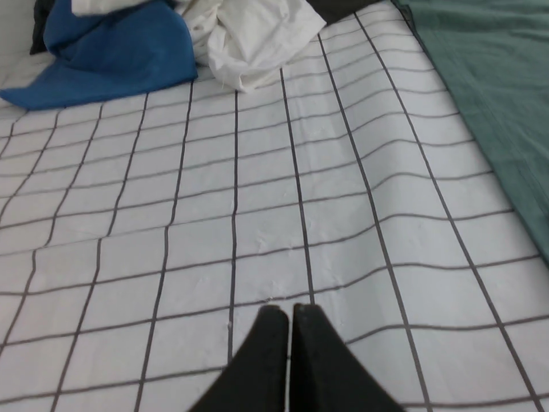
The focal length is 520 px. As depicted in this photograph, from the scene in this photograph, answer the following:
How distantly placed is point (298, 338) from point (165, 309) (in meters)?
0.227

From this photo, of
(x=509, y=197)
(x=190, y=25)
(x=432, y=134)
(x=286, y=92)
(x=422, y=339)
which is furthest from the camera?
(x=190, y=25)

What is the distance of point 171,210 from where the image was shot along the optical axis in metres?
0.385

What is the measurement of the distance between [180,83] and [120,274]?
280 millimetres

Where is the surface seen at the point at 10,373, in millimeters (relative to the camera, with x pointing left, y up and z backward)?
(149, -95, -294)

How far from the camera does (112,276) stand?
13.44 inches

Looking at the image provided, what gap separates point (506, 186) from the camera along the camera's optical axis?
335 millimetres

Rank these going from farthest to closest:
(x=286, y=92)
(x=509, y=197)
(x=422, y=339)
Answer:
(x=286, y=92)
(x=509, y=197)
(x=422, y=339)

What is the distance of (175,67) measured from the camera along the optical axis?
21.99 inches

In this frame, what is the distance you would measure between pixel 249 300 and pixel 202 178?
0.138m

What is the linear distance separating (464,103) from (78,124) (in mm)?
371

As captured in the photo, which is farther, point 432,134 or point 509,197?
point 432,134

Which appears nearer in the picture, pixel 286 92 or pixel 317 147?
pixel 317 147

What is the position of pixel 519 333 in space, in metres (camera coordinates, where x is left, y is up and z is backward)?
(-0.120, -0.062, -0.252)

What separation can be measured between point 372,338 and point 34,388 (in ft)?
0.606

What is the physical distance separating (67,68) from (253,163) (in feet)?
1.172

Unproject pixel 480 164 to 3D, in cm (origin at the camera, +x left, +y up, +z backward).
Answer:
(-14.2, 2.9, -35.7)

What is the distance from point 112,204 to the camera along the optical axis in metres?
0.408

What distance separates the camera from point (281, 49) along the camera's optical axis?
54.0 cm

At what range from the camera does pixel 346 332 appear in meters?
0.272

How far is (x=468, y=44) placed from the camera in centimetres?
49.5

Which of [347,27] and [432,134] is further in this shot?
[347,27]

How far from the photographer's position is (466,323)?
26.2 centimetres
